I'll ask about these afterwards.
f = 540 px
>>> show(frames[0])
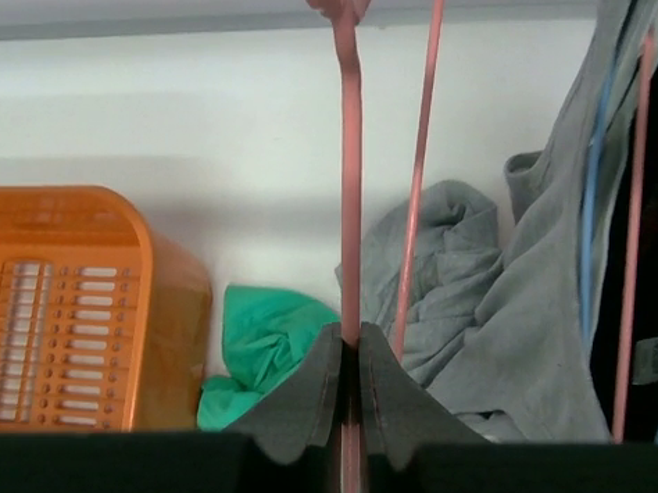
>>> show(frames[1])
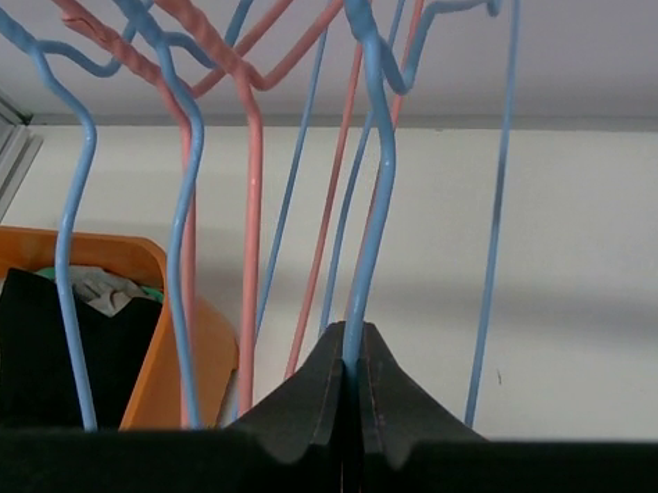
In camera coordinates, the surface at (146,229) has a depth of 72.9 centimetres.
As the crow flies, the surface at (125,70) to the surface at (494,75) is 48.7 centimetres.
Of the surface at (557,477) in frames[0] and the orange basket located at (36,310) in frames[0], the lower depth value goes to the surface at (557,477) in frames[0].
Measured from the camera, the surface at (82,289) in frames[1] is 55.2 centimetres away.
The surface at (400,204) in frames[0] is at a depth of 54.6 centimetres.
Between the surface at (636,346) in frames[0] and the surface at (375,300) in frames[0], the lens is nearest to the surface at (636,346) in frames[0].
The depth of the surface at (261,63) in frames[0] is 64.7 centimetres.
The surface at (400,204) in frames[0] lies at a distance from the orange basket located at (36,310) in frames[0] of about 41.6 centimetres.
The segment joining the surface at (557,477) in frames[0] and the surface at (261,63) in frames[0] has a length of 66.3 centimetres.
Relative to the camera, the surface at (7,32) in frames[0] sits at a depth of 74.0 centimetres.
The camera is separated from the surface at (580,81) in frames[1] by 55.5 centimetres.
